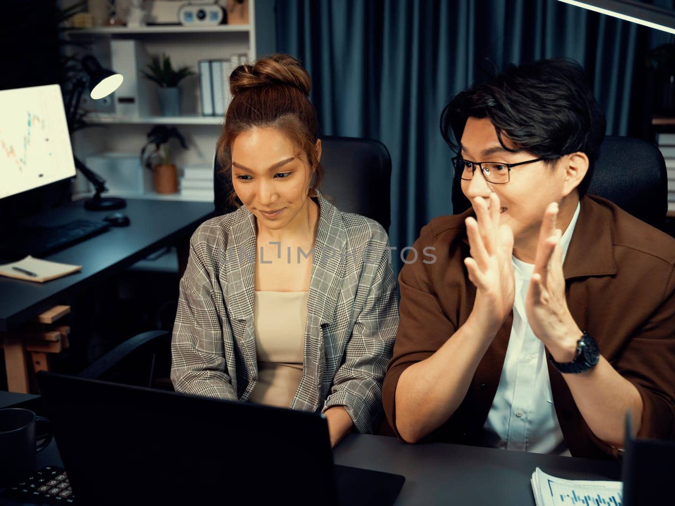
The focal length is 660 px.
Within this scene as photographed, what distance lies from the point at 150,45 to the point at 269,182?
208 cm

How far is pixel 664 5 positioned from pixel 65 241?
7.31ft

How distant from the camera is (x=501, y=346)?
122 centimetres

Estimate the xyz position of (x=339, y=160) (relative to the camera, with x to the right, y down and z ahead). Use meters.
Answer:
(0.01, -0.23, 1.61)

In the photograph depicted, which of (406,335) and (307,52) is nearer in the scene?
(406,335)

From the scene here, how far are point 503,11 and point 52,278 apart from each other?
1858mm

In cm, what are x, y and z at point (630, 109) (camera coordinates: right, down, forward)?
(109, -53, 248)

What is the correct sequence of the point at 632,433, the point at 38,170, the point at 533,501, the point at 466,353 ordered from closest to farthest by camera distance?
1. the point at 632,433
2. the point at 533,501
3. the point at 466,353
4. the point at 38,170

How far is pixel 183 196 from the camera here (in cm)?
294

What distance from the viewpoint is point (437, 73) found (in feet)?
8.67

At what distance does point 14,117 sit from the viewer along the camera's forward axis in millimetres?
2106

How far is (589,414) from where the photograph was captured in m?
1.05

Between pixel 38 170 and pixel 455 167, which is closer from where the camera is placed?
pixel 455 167

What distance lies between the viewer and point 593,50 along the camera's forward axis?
248cm

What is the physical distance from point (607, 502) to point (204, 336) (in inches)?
32.6

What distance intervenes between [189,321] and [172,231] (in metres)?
0.96

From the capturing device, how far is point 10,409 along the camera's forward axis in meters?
0.98

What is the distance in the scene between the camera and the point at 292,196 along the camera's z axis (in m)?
1.34

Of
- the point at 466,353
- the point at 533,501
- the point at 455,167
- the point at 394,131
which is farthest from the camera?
the point at 394,131

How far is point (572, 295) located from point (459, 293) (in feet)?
0.65

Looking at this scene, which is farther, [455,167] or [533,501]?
[455,167]

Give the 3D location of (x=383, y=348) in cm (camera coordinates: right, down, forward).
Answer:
(9, 20, 137)

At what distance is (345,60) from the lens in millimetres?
2724
